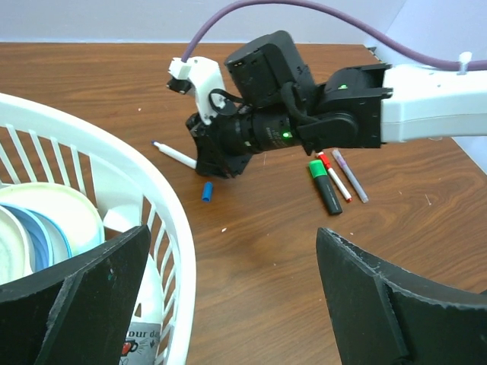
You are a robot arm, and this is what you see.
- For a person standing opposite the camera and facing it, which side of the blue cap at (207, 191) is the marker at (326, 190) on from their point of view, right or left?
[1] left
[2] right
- [1]
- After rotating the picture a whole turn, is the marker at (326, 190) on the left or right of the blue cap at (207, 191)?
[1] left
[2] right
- [2]
